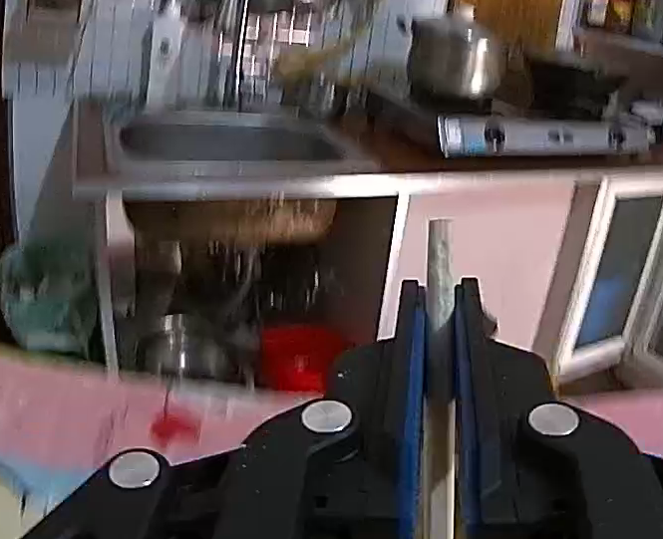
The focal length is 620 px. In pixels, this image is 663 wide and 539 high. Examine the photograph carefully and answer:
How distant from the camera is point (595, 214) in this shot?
4.745ft

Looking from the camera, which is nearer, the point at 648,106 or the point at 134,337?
the point at 134,337

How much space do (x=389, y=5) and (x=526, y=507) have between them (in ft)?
5.477

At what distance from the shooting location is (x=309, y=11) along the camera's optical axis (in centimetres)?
143.7

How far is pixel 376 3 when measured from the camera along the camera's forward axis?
1.504m

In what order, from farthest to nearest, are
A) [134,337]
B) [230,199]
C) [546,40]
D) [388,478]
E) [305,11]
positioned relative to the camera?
1. [546,40]
2. [305,11]
3. [134,337]
4. [230,199]
5. [388,478]

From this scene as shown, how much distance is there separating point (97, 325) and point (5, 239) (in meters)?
0.472

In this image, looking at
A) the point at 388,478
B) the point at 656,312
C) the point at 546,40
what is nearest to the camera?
the point at 388,478

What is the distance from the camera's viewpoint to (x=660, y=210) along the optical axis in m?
1.564

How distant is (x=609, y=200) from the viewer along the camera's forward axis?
1448 millimetres

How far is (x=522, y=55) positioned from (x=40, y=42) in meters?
1.303

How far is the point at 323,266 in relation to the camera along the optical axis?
4.992 ft

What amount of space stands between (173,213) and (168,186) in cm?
14.1

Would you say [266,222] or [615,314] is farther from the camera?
[615,314]

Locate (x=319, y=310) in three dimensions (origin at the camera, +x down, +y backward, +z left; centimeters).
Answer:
(10.4, -156.4, 3.1)

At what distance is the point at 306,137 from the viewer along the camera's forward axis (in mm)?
1333

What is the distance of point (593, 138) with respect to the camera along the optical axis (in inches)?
55.88

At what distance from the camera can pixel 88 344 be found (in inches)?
47.82

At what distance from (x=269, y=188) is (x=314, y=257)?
524 millimetres

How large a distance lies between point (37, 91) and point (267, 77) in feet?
1.945

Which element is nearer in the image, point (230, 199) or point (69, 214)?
point (230, 199)

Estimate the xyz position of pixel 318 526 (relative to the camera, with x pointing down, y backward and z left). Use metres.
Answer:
(0.032, -0.073, 0.003)

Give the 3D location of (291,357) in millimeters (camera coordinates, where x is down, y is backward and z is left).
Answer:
(204, -1421, 95)
